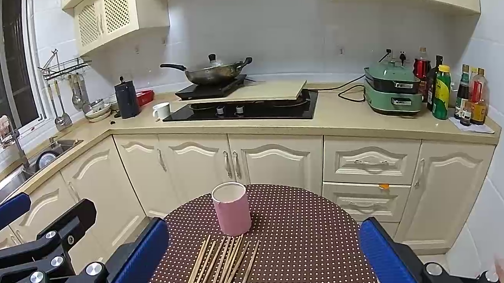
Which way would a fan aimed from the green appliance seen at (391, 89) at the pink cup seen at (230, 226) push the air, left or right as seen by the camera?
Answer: Left.
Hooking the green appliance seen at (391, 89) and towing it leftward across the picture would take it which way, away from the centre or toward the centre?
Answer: Toward the centre.
